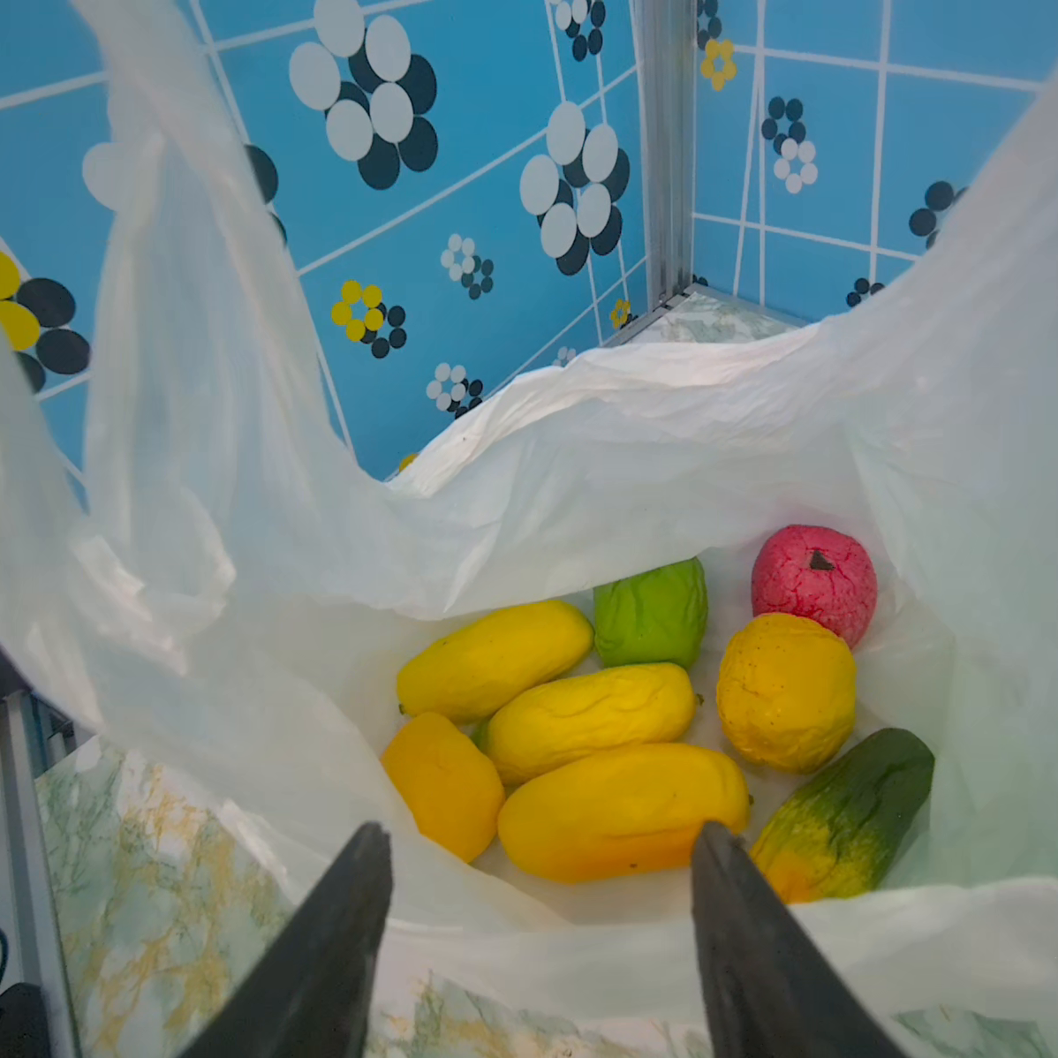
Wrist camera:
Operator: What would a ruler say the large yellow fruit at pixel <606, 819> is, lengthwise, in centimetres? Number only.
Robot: 12.3
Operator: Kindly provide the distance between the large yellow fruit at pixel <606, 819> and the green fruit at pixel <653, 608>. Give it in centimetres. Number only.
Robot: 10.7
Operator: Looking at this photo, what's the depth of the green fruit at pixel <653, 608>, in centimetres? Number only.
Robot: 33.8
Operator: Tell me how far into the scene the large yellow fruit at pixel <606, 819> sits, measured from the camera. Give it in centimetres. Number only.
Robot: 28.7
